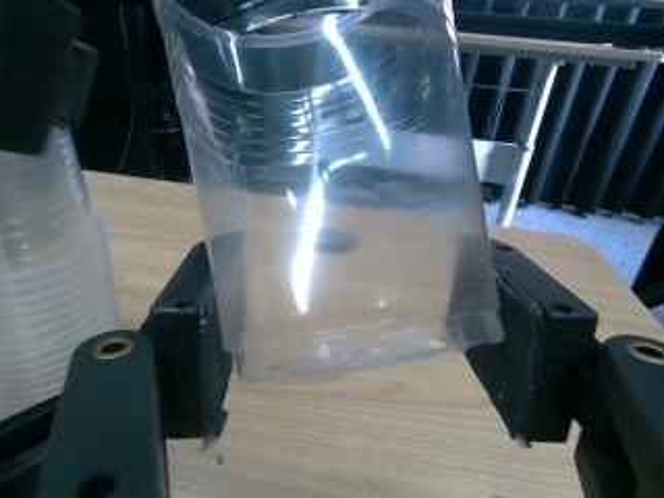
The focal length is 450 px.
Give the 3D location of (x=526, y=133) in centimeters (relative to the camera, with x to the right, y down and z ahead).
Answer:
(64.4, -38.5, 154.2)

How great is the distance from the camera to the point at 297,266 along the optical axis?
0.071 m

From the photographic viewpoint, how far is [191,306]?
68 mm

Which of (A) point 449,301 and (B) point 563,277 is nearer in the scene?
(A) point 449,301

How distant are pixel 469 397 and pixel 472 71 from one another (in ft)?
6.201

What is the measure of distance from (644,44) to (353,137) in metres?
1.274

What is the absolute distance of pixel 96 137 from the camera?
1458 millimetres

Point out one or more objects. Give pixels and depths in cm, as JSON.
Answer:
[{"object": "cup", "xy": [333, 208], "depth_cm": 7.2}]

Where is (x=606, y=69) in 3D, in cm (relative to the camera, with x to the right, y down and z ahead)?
(110.1, -72.2, 186.9)

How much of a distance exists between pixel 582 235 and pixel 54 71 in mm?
2163

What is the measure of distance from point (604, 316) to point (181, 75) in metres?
0.360

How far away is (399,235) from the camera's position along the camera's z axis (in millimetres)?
73

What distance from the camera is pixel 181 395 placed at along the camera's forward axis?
69 mm

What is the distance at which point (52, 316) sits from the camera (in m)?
0.173

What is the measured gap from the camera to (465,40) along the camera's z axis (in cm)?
110.3

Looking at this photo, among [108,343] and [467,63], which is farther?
[467,63]

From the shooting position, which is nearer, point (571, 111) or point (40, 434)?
point (40, 434)

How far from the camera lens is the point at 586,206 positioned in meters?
2.132
